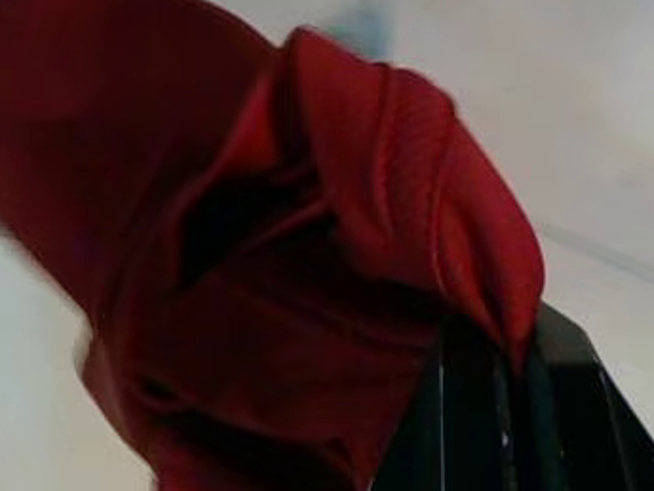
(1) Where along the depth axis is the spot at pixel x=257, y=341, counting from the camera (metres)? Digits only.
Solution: 0.13
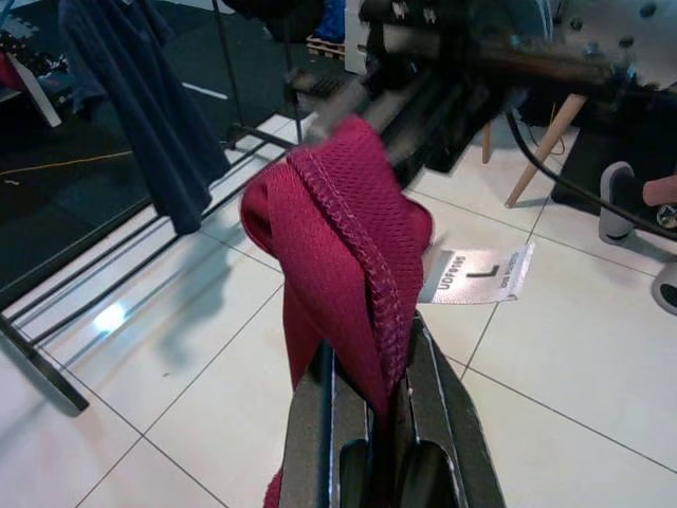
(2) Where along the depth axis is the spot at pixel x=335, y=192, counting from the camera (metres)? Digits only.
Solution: 0.09
